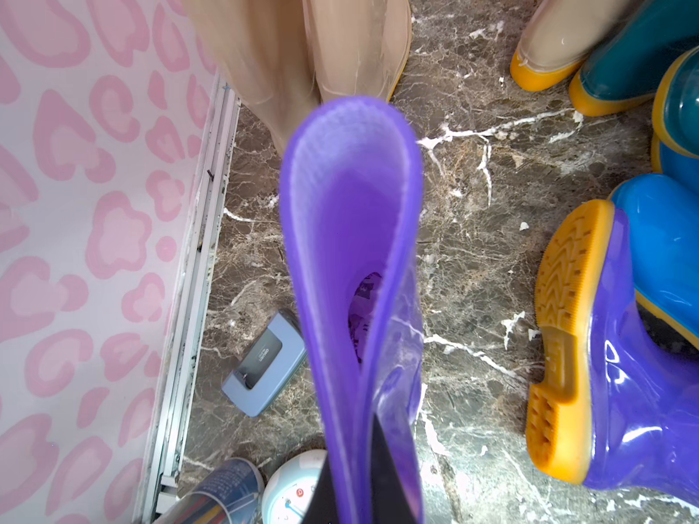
depth of point [260, 246] (millimetres) ... 372
depth of point [141, 280] (millimetres) ... 373
depth of point [515, 393] (millimetres) ... 310
depth of point [577, 288] (millimetres) ... 241
depth of point [152, 425] (millimetres) ... 403
depth of point [408, 480] (millimetres) ... 121
point [627, 190] camera distance (millimetres) ... 272
Distance (point [152, 425], point [260, 246]) (millimetres) ... 273
